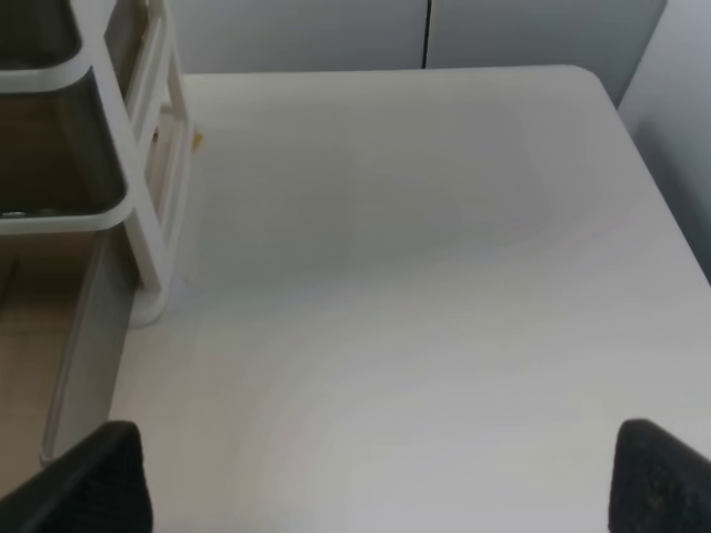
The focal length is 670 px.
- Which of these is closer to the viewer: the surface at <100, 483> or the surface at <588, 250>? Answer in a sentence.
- The surface at <100, 483> and the surface at <588, 250> differ in depth, and the closer of them is the surface at <100, 483>.
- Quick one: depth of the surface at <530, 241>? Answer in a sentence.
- Looking through the camera, the surface at <530, 241> is about 50.5 cm away.
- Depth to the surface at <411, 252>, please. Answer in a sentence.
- From the viewpoint of this photo, the surface at <411, 252> is 49.2 cm away.
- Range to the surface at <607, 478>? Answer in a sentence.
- The depth at the surface at <607, 478> is 11.1 cm.
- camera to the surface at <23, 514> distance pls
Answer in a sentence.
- The surface at <23, 514> has a depth from the camera of 8.9 cm.
